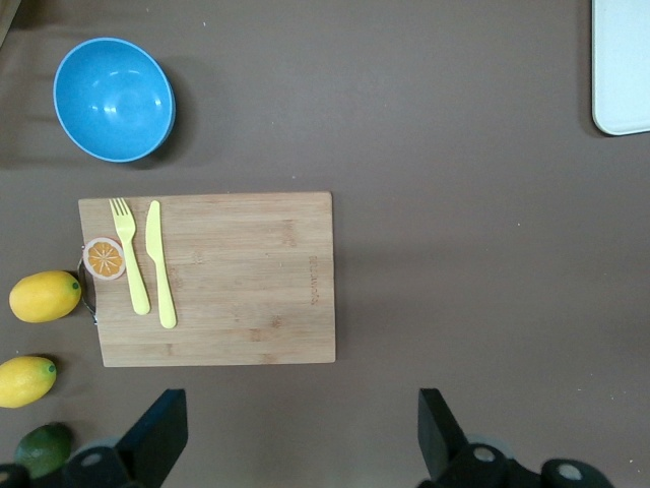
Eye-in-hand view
What's the camera depth reading for the spot at pixel [446, 331]?
=> 56.1 cm
Estimate, in the real 3D scene, the distance from the spot at pixel [600, 186] to the spot at pixel [239, 206].
=> 48.2 cm
Using depth, how far is the spot at pixel [446, 331] from the spot at pixel [599, 389]?
=> 25.2 cm
